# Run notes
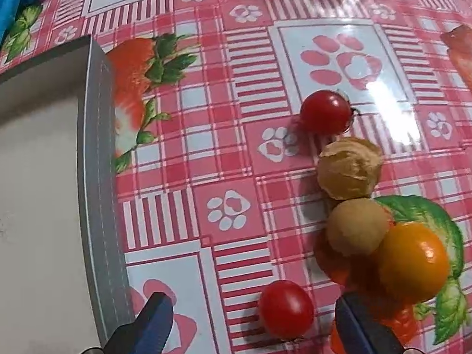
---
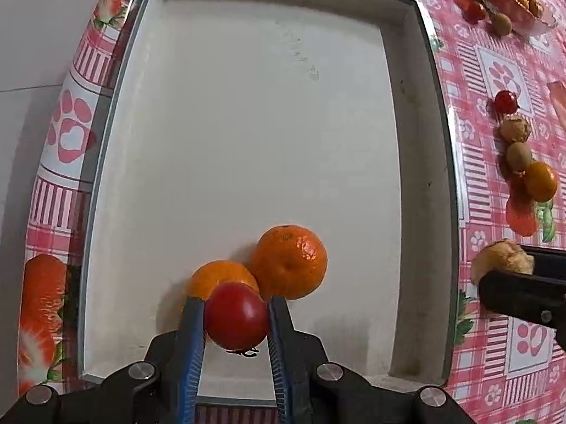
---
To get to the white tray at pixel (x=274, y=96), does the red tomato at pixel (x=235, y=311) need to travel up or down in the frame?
up
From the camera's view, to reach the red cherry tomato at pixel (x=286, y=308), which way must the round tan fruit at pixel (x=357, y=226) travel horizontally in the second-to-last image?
left
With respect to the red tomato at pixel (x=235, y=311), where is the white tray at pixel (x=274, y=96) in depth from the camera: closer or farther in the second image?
farther
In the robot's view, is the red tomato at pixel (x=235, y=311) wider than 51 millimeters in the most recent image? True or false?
false
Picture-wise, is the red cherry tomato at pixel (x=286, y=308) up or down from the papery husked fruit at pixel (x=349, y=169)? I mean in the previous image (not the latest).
down
